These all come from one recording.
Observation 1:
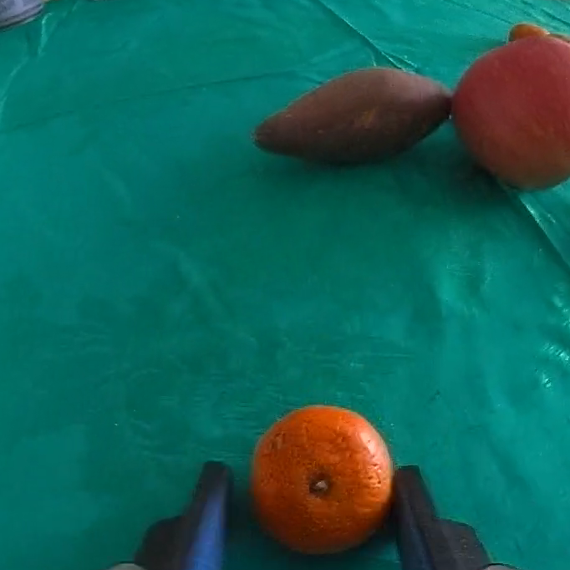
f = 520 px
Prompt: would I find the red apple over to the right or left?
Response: Right.

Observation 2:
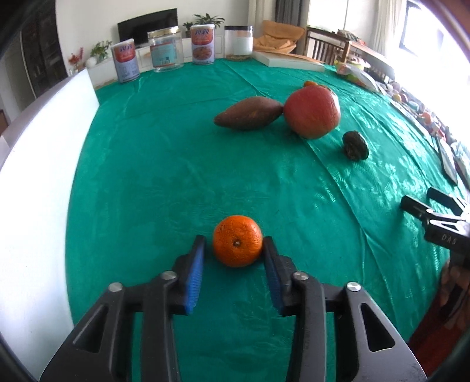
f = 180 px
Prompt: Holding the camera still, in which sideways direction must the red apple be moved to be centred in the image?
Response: Left.

